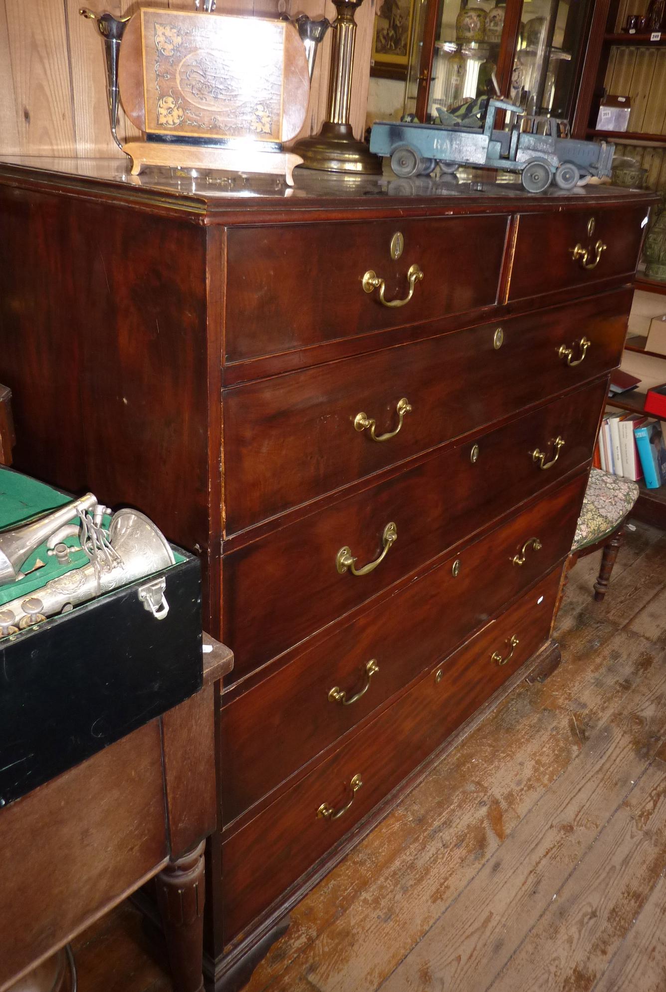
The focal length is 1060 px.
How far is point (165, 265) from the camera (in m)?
1.548
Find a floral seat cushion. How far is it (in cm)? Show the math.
Position in the image: (603, 507)
Edge pixels: (576, 550), (620, 477)
Span in the image = sqrt((620 - 576)**2 + (550 - 477)**2) = 85 px
True span ~ 23.8 cm
Depth = focal length * true span / span in the image = 1060 * 23.8 / 85 = 296.8 cm
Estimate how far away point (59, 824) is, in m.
1.478
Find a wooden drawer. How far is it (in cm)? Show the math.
Position in the image: (375, 391)
Edge pixels: (230, 465), (625, 319)
Span in the image = sqrt((625 - 230)**2 + (465 - 319)**2) = 421 px
True span ~ 72.5 cm
Depth = focal length * true span / span in the image = 1060 * 72.5 / 421 = 182.5 cm
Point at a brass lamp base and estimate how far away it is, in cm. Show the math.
Position in the image: (337, 152)
Edge pixels: (297, 142), (380, 163)
Span in the image = sqrt((380 - 297)**2 + (163 - 142)**2) = 86 px
True span ~ 16.2 cm
Depth = focal length * true span / span in the image = 1060 * 16.2 / 86 = 199.7 cm
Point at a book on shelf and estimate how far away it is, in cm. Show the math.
Position in the image: (619, 446)
Edge pixels: (617, 413), (620, 474)
Span in the image = sqrt((620 - 617)**2 + (474 - 413)**2) = 61 px
True span ~ 21.6 cm
Depth = focal length * true span / span in the image = 1060 * 21.6 / 61 = 375.3 cm
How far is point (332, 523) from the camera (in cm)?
182.7
